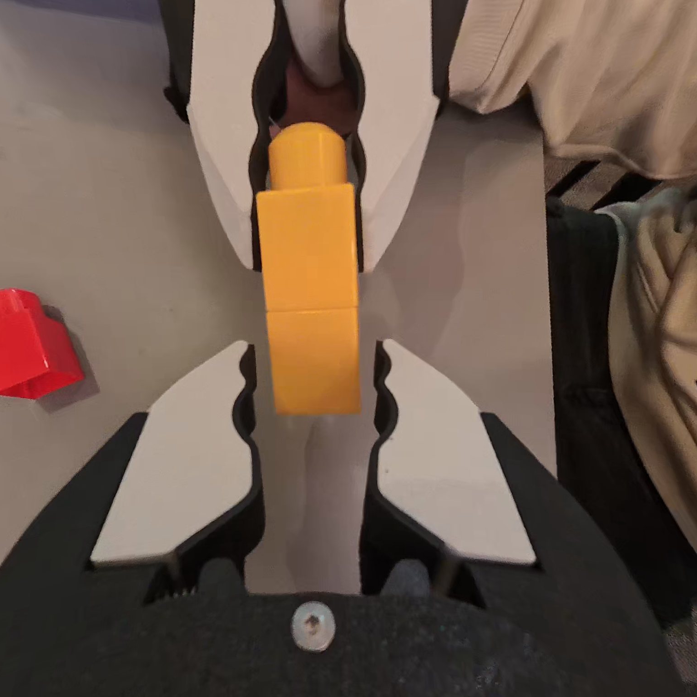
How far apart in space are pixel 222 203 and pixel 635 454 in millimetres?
463

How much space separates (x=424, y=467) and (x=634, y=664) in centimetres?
3.9

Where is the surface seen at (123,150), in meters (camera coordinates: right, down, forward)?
(-0.155, -0.134, 0.246)

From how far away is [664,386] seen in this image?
0.376 meters

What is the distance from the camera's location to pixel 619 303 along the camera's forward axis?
1.409ft

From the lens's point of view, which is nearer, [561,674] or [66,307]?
[561,674]

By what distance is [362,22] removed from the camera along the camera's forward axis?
0.399 feet

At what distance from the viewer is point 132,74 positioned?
26.0 centimetres

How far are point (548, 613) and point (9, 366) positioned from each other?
0.244 meters

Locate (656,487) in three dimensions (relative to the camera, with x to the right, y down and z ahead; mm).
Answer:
(303, 142, 385)

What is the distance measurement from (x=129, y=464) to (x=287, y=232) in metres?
0.083

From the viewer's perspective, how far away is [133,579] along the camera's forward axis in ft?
0.173

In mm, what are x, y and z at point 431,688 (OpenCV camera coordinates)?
(10, 40, 42)

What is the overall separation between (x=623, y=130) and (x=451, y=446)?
14.33 inches

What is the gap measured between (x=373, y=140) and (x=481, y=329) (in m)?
0.161

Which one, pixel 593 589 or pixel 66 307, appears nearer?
pixel 593 589

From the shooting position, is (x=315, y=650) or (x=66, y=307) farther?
(x=66, y=307)

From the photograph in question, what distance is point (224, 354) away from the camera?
11.2 cm

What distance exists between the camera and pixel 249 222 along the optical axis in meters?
0.125

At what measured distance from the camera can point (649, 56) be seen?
0.884 feet

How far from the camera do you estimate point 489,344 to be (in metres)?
0.251
